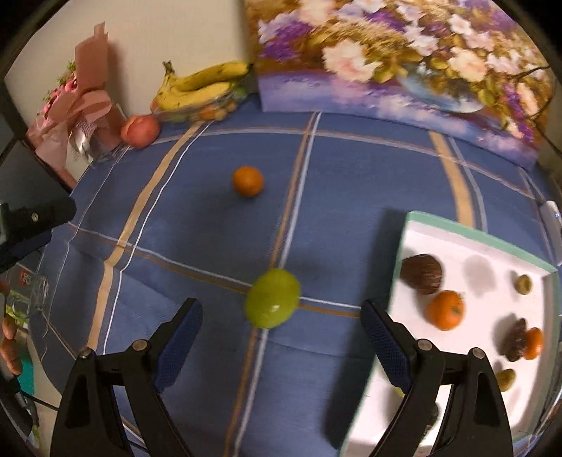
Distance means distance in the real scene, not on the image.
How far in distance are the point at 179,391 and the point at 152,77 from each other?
631mm

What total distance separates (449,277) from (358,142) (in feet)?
0.67

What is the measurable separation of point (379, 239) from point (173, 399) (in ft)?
0.85

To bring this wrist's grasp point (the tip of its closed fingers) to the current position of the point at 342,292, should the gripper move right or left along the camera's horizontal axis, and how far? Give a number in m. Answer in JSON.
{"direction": "right", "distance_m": 0.054}

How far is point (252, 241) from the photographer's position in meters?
0.22

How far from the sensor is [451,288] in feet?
0.52

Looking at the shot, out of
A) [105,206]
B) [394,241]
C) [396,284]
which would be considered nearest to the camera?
[396,284]

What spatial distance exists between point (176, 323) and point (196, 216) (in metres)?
0.18

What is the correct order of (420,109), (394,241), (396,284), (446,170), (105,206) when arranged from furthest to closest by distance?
(105,206)
(420,109)
(446,170)
(394,241)
(396,284)

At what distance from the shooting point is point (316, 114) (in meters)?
0.31

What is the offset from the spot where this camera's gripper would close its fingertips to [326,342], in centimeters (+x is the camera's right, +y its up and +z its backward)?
(3.7, -4.8, -3.4)

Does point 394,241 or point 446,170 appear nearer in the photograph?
point 394,241

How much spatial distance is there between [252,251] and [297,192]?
8.2cm

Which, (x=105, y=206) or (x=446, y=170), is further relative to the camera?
(x=105, y=206)

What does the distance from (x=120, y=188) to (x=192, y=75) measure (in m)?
0.26

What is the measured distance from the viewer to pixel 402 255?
0.595 ft

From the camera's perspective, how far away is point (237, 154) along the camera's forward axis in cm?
28.1

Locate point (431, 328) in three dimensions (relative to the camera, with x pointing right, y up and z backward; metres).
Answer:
(0.135, -0.078, -0.146)

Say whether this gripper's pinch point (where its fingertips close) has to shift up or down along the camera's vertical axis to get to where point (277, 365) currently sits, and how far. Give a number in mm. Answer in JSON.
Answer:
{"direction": "down", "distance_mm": 68}

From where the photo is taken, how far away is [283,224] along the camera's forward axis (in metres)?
0.22

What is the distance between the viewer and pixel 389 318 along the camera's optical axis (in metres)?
0.08

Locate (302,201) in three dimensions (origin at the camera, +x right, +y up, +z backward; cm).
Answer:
(2.4, 4.2, -22.7)

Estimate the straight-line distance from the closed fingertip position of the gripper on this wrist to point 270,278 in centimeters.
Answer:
3.6

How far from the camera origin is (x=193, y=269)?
0.699 feet

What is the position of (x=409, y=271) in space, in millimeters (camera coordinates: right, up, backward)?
(108, -26, -156)

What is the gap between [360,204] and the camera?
0.701ft

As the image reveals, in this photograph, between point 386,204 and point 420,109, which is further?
point 420,109
